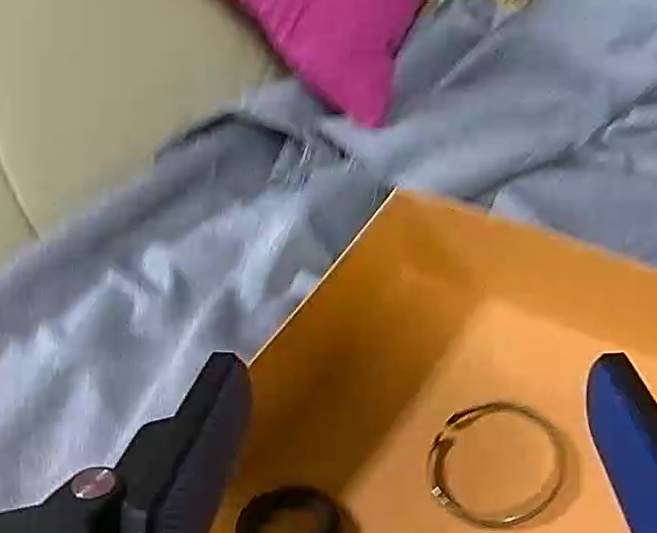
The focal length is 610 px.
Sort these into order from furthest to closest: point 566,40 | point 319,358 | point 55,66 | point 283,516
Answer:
1. point 566,40
2. point 55,66
3. point 319,358
4. point 283,516

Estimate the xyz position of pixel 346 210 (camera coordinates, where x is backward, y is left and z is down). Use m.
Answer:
(-0.380, -0.011, -0.035)

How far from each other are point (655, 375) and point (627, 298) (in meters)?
0.046

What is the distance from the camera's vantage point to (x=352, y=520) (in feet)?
0.805

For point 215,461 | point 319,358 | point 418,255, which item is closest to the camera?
point 215,461

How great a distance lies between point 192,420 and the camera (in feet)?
0.308

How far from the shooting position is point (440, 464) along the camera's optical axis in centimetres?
25.6

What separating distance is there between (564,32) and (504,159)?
141mm

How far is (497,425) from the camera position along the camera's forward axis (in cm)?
26.4

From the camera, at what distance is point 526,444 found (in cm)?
25.5

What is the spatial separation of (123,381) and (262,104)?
0.210 meters

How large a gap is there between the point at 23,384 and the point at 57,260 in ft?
0.273

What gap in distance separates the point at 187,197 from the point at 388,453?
22.9 cm

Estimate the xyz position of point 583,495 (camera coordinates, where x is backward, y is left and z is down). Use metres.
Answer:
(-0.233, -0.105, 0.102)

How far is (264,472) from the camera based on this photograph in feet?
0.879

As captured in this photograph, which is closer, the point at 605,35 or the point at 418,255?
the point at 418,255

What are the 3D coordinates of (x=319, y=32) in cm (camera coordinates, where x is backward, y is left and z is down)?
(-38.1, 0.9, -15.3)

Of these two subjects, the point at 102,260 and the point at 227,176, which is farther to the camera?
the point at 227,176

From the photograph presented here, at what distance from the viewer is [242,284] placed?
0.361m

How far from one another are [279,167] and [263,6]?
0.117 metres

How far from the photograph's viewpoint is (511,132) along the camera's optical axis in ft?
1.389

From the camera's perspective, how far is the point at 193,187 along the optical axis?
0.411 meters
